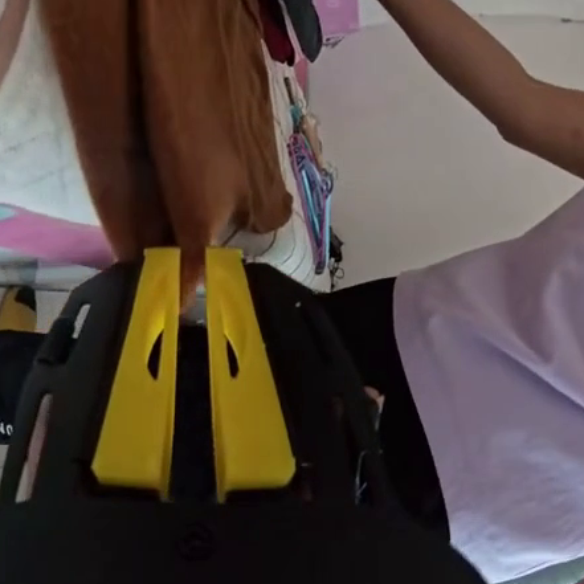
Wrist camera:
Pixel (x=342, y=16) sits 222 centimetres from the camera.
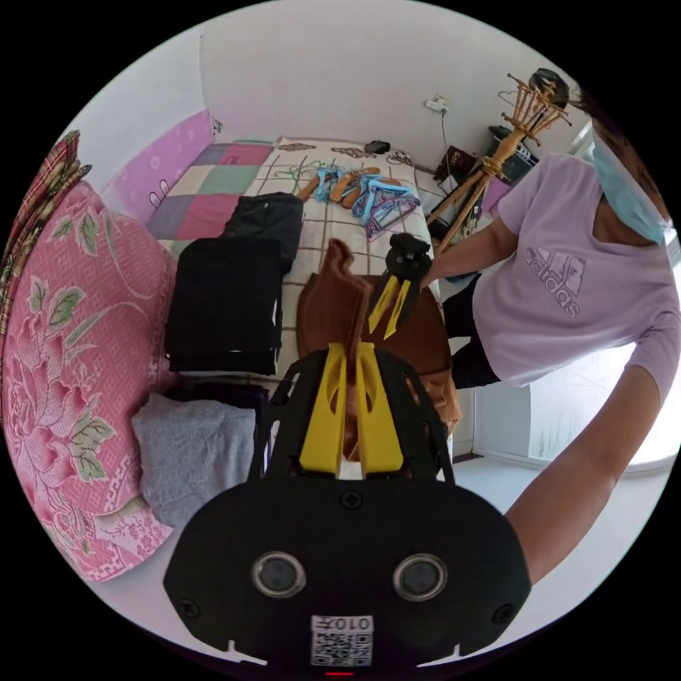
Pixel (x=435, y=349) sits 53 centimetres from the camera.
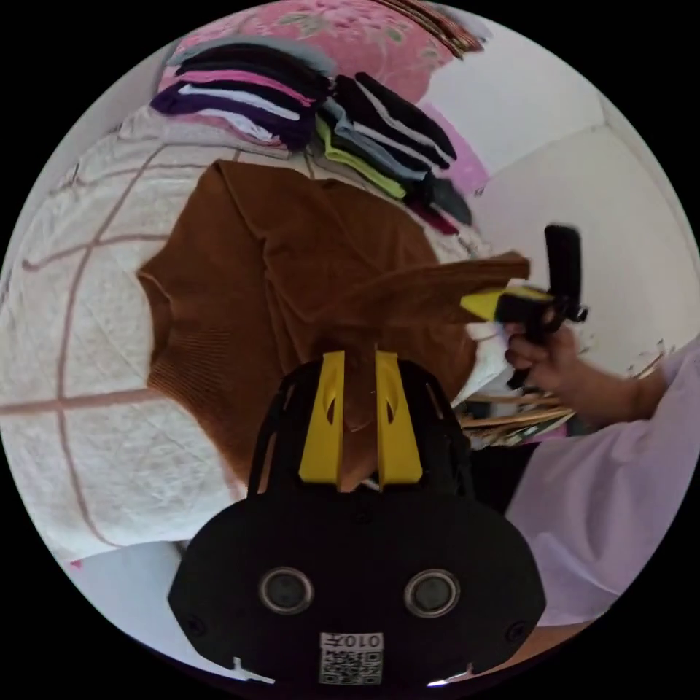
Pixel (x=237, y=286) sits 26 centimetres from the camera.
